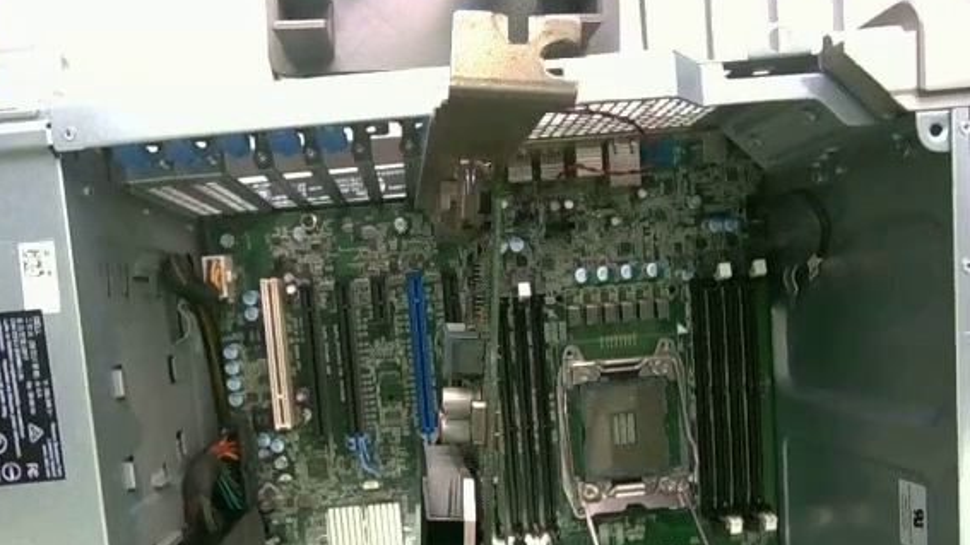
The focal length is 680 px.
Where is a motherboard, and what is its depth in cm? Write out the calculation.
Position in the image: (611, 289)
Opposite edges: (250, 432), (771, 384)
Apparent span = sqrt((771 - 250)^2 + (432 - 384)^2) = 523 px
Real span: about 30.9 cm
Distance = focal length * real span / apparent span = 680 * 30.9 / 523 = 40.2 cm
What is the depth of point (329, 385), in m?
0.395
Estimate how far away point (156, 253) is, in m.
0.328
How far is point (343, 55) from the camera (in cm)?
39.8
